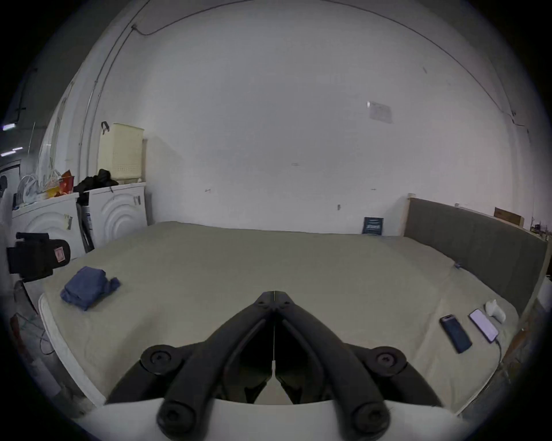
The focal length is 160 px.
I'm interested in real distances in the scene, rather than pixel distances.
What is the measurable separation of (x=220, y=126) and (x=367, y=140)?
1.095 m

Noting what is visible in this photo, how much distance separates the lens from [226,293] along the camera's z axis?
0.448 metres

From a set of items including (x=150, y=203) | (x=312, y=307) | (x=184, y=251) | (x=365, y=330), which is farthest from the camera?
(x=150, y=203)

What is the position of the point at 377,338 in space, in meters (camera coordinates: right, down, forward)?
(0.243, 0.283, 0.277)

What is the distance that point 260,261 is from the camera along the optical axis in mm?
674

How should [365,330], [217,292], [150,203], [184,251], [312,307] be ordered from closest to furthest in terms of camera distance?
1. [365,330]
2. [312,307]
3. [217,292]
4. [184,251]
5. [150,203]

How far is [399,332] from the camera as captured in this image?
0.271m

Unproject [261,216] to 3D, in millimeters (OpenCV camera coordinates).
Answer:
(-104, -33, 1176)

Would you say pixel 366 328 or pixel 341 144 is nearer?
pixel 366 328

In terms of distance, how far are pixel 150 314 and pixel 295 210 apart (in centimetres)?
102.4

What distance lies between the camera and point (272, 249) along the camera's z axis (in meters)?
0.798

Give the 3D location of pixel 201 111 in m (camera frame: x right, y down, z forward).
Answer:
(-0.597, -0.868, 1.022)

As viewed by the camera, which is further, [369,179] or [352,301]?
[369,179]

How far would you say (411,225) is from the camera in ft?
3.103

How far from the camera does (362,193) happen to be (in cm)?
108.7

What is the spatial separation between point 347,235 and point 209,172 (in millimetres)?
1102

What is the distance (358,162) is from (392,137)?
39.6 cm

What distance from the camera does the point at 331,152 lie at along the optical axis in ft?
3.411

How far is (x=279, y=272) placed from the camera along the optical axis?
587 millimetres

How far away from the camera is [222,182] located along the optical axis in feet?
3.749

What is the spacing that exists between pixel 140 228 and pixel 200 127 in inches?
37.55

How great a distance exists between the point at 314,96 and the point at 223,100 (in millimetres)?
688
